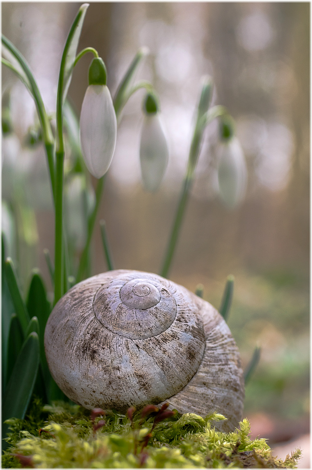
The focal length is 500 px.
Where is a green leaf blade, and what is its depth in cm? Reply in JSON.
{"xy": [72, 48], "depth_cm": 10.4}
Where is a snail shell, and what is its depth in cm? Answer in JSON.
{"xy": [143, 347], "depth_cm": 9.1}
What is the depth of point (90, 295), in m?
0.099
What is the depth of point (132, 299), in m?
0.094
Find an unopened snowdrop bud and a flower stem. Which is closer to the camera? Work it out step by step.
Unopened snowdrop bud: pixel (98, 122), depth: about 10.2 cm
Flower stem: pixel (100, 184), depth: about 12.6 cm
Compare the depths: 10.2 < 12.6
Answer: unopened snowdrop bud
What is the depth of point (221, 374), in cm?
9.7
